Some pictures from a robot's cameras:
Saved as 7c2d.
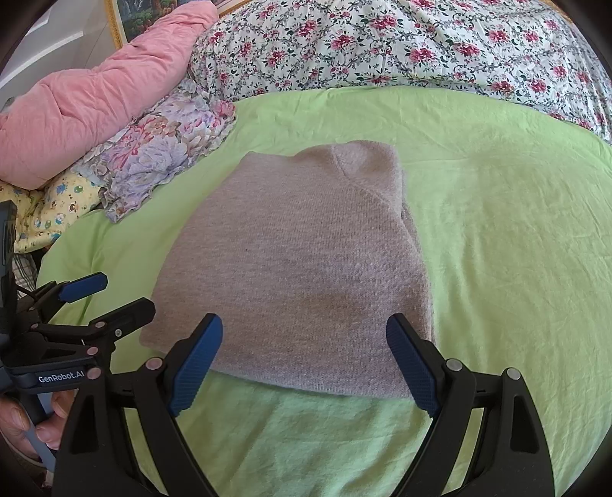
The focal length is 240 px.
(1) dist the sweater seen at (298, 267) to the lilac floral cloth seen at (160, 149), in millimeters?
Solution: 552 millimetres
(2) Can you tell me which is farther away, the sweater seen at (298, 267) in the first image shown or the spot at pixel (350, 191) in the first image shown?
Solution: the spot at pixel (350, 191) in the first image shown
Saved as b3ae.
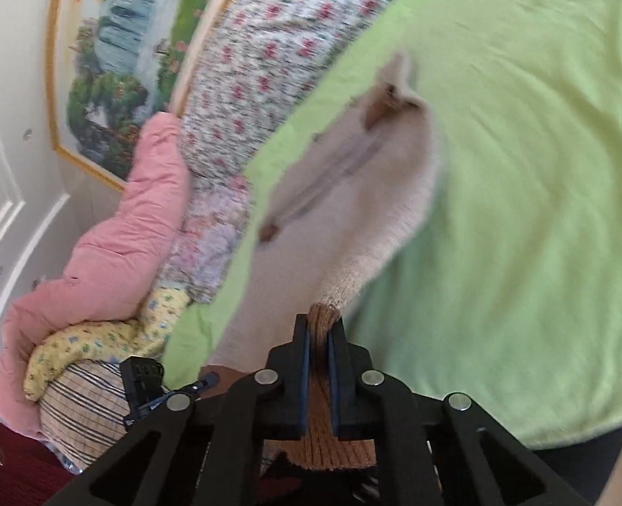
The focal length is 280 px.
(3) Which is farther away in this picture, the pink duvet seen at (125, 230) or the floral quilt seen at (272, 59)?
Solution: the pink duvet
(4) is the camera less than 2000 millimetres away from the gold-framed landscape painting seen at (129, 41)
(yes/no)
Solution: yes
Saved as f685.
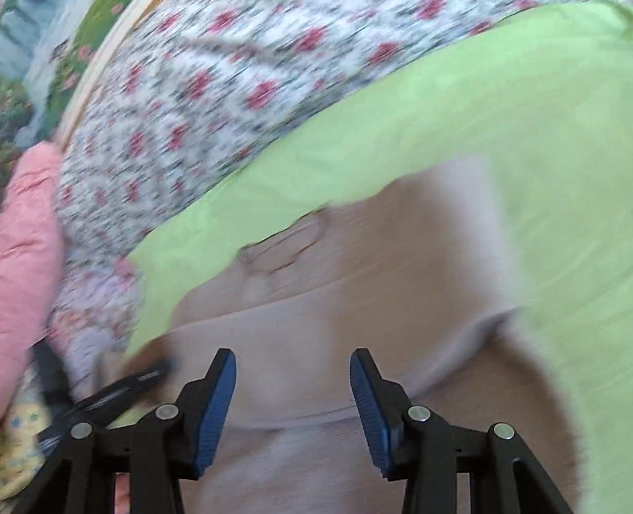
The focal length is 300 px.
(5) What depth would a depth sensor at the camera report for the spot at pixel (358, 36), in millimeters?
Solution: 330 millimetres
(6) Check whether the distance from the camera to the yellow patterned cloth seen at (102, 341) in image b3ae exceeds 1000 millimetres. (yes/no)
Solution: no
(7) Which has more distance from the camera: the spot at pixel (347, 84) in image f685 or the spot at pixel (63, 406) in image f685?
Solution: the spot at pixel (347, 84) in image f685
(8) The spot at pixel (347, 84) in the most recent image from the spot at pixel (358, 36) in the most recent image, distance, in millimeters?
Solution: 77 millimetres
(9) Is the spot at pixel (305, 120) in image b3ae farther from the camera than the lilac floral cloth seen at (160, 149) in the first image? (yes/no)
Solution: yes
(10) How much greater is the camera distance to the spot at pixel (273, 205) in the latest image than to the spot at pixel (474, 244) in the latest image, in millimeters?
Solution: 256 millimetres
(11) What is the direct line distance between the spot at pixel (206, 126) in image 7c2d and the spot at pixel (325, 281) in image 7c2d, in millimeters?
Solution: 611 millimetres
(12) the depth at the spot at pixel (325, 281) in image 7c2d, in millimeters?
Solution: 149 millimetres
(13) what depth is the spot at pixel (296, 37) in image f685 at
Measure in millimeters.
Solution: 337 millimetres
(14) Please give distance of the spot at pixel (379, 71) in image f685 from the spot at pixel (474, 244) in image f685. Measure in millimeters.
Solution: 307 millimetres
